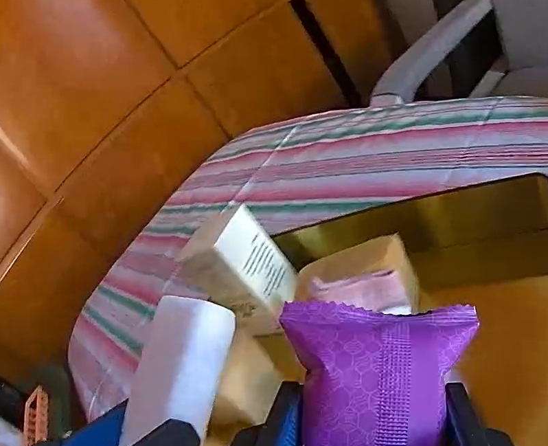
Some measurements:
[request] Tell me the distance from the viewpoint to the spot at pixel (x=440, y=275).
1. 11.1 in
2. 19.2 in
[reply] 1.
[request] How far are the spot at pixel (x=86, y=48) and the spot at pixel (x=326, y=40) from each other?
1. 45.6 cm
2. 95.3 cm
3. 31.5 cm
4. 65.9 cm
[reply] 4.
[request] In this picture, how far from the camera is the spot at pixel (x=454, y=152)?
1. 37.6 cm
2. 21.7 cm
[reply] 1.
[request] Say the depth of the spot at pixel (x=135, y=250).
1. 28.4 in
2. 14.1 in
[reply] 1.
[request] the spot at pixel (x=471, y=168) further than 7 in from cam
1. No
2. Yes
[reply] 2.
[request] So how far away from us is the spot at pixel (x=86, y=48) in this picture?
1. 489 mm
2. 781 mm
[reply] 2.
